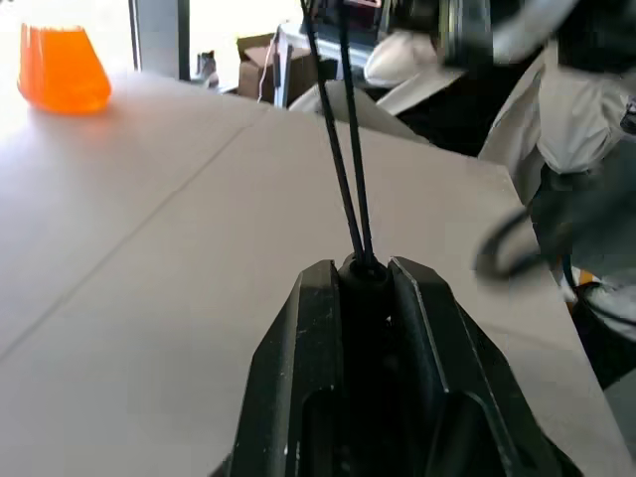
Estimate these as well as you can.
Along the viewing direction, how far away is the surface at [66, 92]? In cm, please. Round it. 48cm.
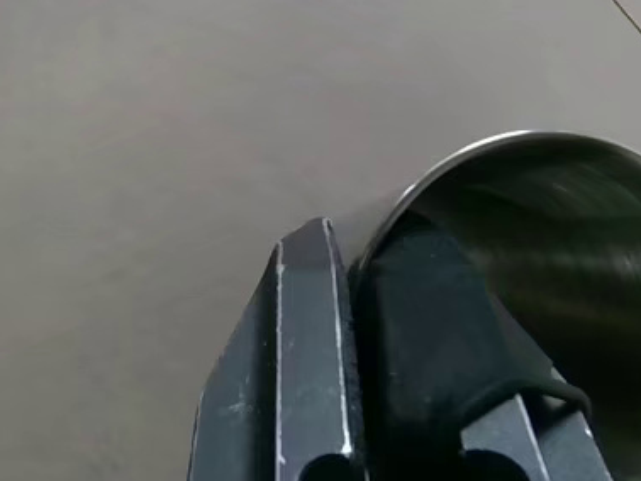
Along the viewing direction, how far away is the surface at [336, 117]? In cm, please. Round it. 19cm.
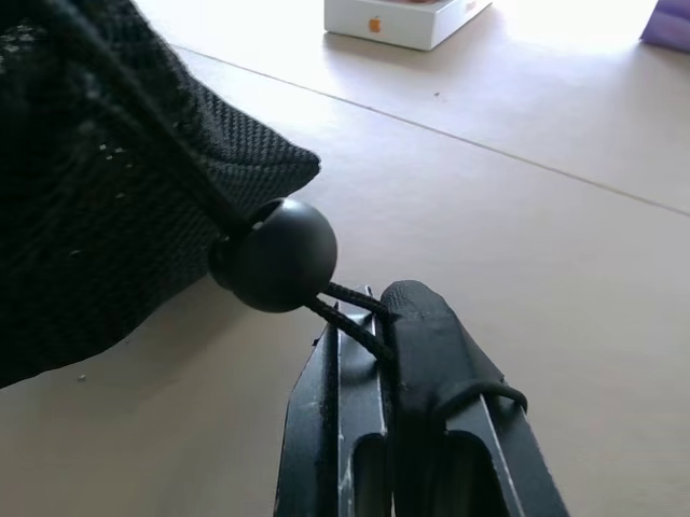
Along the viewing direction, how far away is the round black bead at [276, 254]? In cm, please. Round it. 7cm.
